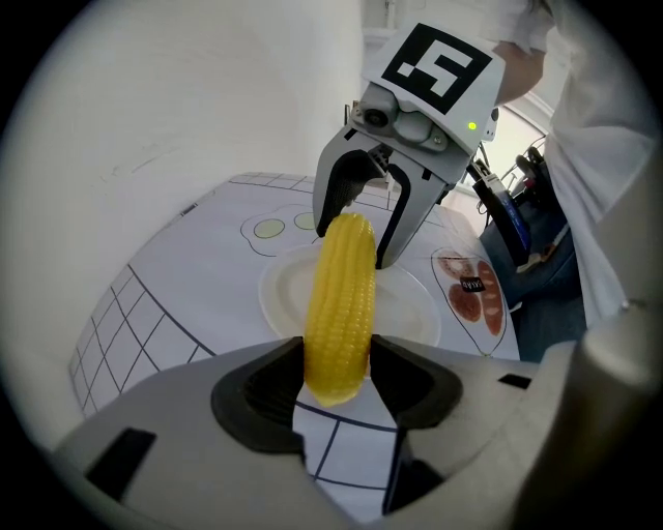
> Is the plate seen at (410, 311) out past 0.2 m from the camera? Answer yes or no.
no
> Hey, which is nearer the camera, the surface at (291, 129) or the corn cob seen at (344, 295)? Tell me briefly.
The corn cob seen at (344, 295), it seems.
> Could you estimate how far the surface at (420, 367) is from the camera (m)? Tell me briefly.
I'd say 0.05 m.
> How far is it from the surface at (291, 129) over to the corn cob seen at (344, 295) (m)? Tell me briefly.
Around 0.74 m, point to point.
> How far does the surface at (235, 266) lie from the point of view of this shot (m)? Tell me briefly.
0.17 m, roughly.
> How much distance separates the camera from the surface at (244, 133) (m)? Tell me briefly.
The depth is 0.33 m.
